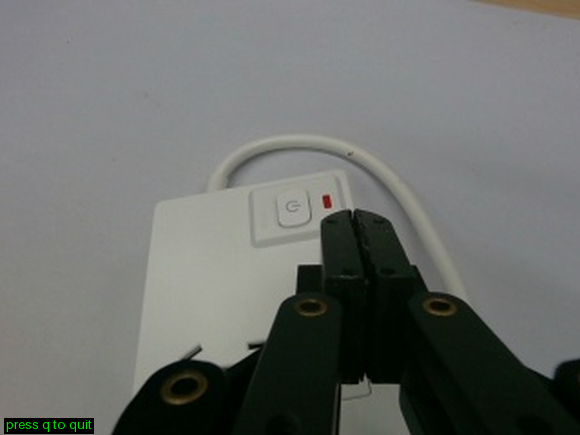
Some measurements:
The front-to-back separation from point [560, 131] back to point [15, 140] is 66 millimetres.
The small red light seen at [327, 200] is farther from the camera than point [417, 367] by 91 millimetres.
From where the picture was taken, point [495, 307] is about 148 millimetres away.
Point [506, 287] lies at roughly 152 millimetres from the camera.
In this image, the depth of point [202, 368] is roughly 61 millimetres.
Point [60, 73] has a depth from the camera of 290 millimetres.
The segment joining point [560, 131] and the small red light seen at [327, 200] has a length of 131 millimetres.
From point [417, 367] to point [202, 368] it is 36 millimetres.
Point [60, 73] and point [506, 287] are 314 millimetres apart.
